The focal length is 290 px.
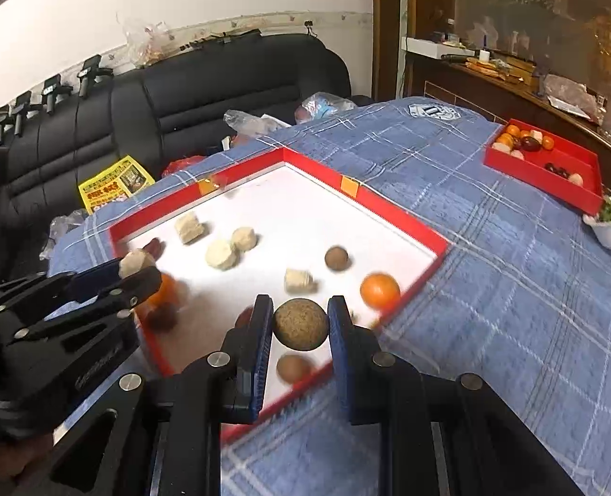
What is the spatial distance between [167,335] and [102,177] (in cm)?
90.3

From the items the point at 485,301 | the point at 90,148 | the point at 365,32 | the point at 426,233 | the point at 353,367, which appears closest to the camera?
the point at 353,367

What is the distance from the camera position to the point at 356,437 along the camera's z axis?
6.51 inches

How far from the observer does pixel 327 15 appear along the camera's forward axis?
1140 millimetres

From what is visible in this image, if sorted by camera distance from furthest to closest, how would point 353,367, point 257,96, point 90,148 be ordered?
point 257,96 → point 90,148 → point 353,367

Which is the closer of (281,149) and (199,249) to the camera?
(199,249)

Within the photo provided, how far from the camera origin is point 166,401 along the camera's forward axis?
6.2 cm

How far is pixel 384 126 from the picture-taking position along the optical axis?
498 mm

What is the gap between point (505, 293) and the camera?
0.24m

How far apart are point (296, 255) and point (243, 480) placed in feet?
0.66

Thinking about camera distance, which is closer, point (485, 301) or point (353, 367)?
point (353, 367)

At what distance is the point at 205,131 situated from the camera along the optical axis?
1.01m

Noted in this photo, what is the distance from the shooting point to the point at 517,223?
1.009 ft

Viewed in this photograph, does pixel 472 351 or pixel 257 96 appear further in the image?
pixel 257 96

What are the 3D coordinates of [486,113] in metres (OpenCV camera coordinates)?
(0.587, -0.422, 0.730)

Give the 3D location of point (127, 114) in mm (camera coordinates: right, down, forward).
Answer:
(-679, -506, 875)

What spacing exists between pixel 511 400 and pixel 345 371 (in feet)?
0.66

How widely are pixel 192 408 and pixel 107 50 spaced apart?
1420 millimetres

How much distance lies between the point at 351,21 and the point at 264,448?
1.72 m

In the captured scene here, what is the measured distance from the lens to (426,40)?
0.90 m

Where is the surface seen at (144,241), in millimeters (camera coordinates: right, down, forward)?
(-182, -6, 296)

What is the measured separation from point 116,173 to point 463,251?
100.5cm

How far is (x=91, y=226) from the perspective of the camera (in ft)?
1.00
